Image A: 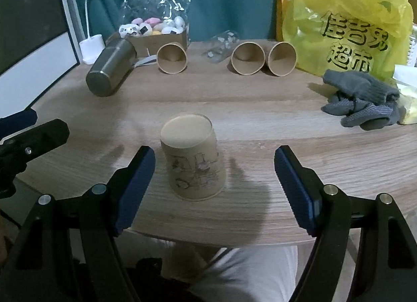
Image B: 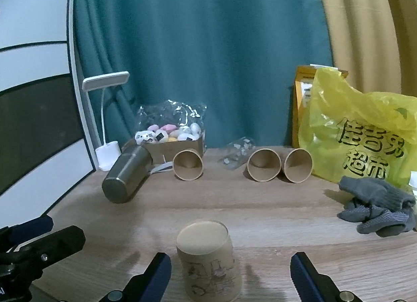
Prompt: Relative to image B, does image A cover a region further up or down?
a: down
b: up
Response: a

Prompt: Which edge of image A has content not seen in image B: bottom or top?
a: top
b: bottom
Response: b

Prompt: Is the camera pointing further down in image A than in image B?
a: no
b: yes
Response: b

